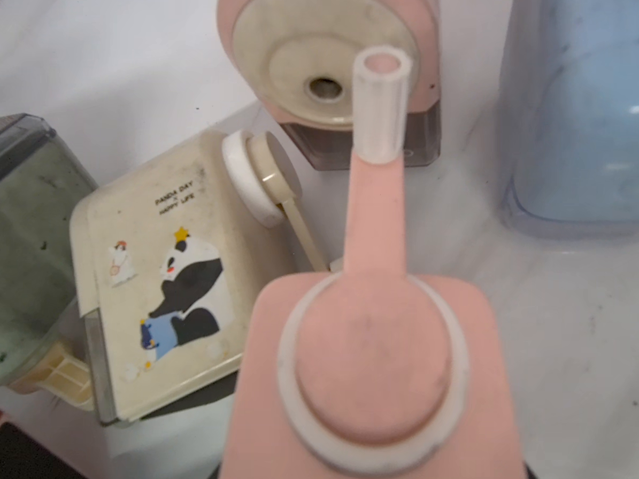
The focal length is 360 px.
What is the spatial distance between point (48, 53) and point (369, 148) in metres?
0.245

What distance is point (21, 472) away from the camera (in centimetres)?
12.7

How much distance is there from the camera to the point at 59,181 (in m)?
0.148

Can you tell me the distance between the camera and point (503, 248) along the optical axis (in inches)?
4.81

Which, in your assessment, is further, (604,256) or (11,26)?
(11,26)

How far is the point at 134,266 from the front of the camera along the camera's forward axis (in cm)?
11.6

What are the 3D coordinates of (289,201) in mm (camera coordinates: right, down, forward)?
(-10, -12, 126)

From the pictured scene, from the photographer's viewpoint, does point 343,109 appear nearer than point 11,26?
Yes

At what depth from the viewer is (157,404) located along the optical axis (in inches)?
4.14

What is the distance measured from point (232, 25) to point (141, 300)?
0.074 m

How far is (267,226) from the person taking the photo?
0.127 meters

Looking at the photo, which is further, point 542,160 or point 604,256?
point 604,256

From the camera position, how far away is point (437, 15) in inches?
3.18

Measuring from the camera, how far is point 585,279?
111 mm

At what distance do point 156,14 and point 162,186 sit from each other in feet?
0.462

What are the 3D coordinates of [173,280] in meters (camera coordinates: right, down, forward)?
(-0.042, 0.011, 0.110)

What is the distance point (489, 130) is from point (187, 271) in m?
0.116

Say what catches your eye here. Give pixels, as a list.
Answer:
- pink sharpener (372,391)
